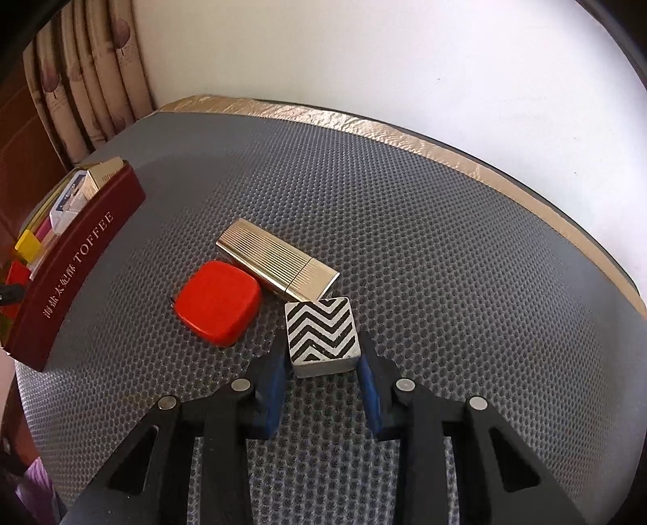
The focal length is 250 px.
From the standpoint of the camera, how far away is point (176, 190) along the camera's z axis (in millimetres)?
240

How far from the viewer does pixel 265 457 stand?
126mm

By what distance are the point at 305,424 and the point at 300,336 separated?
77mm

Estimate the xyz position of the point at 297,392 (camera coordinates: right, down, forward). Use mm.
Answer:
(-18, 80, 149)

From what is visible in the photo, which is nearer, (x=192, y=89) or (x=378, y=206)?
(x=378, y=206)

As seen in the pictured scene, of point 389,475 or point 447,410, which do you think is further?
point 389,475

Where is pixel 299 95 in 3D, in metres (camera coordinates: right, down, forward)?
(-0.049, -0.336, 0.387)

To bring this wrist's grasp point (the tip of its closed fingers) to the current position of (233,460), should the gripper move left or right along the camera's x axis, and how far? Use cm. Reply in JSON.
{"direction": "left", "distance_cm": 2.5}

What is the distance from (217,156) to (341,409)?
30.3 cm

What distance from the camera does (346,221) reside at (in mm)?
228

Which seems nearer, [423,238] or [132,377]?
[132,377]

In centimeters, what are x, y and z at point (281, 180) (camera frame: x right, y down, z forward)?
(-4.6, -9.6, 24.8)

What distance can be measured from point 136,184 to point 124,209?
3.4 centimetres

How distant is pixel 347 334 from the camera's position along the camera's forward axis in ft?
0.357

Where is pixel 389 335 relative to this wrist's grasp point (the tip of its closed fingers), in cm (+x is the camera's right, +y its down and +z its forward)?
(4.7, 1.2, 4.9)

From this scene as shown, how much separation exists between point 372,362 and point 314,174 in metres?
0.217

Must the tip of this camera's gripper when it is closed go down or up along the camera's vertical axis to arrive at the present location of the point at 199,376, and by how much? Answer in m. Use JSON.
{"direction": "down", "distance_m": 0.042}

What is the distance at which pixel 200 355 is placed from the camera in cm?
16.0

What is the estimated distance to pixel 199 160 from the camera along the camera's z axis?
0.871 feet

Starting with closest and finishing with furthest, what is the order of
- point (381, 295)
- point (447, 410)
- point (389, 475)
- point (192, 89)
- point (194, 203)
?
point (447, 410), point (389, 475), point (381, 295), point (194, 203), point (192, 89)

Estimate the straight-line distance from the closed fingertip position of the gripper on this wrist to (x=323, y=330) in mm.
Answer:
21

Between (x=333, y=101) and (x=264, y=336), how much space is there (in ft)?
1.322

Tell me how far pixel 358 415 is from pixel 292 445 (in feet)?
0.158

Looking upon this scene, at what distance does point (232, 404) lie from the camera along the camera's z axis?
0.068m

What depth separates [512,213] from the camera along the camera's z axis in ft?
0.839

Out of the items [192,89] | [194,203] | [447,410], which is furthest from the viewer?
[192,89]

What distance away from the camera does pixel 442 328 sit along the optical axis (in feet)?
0.589
